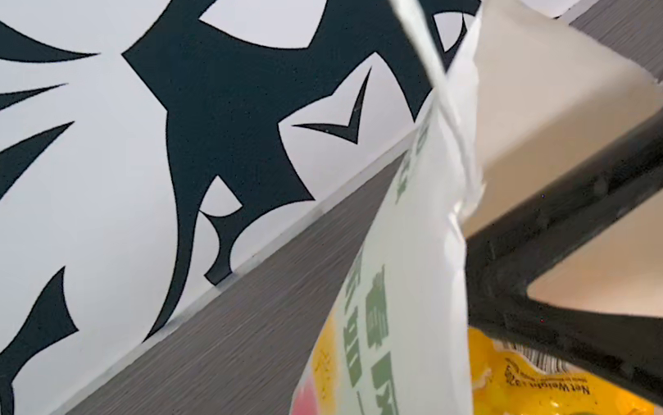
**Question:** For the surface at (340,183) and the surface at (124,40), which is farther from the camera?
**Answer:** The surface at (340,183)

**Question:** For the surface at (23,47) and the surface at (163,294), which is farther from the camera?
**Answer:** The surface at (163,294)

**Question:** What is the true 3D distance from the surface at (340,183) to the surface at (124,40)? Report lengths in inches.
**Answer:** 8.1 inches

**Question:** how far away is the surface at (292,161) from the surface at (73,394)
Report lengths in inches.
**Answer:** 10.7 inches

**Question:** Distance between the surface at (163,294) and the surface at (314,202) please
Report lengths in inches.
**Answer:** 6.0 inches

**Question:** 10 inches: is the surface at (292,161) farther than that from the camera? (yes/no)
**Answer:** Yes

